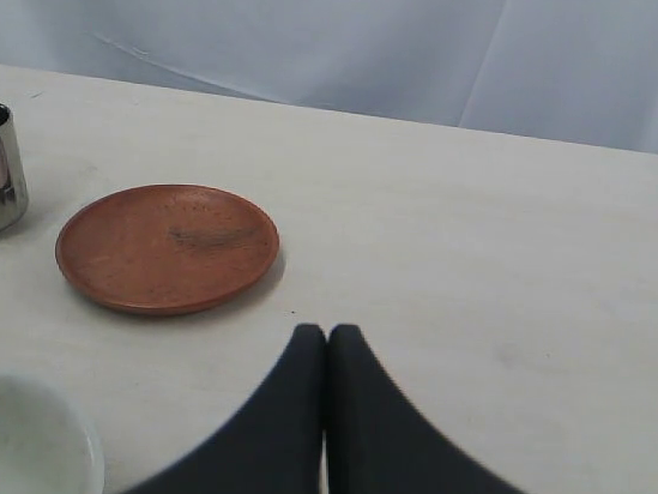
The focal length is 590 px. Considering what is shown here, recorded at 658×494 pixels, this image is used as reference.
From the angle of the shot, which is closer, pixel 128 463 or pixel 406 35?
pixel 128 463

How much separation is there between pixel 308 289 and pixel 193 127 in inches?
11.03

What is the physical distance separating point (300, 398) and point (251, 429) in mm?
12

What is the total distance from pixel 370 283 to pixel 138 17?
0.50m

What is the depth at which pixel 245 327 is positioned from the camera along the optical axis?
37.7 centimetres

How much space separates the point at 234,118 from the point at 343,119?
0.401 ft

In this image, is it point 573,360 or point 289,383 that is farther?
point 573,360

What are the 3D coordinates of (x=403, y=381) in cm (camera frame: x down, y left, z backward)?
(7.9, -4.4, -35.5)

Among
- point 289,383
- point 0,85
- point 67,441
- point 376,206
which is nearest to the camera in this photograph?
point 289,383

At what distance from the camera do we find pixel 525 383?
14.38 inches

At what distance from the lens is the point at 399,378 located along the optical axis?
0.36m

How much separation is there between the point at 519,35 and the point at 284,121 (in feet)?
0.92

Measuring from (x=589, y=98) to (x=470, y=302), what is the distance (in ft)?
1.30

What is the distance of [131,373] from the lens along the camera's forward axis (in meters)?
0.34

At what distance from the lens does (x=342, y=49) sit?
2.299ft

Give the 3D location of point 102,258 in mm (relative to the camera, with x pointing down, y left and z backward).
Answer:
(8, 158, -409)

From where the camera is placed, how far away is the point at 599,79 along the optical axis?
2.218ft

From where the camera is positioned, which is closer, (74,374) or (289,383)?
(289,383)

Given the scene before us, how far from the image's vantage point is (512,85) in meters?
0.69

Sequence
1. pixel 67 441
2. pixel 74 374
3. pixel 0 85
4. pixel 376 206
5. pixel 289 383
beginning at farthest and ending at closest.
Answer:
1. pixel 0 85
2. pixel 376 206
3. pixel 74 374
4. pixel 67 441
5. pixel 289 383

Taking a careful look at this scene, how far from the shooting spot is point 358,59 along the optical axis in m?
0.70

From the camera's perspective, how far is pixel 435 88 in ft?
2.33

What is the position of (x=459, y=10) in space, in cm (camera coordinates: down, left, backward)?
(-26.2, -14.5, -65.1)
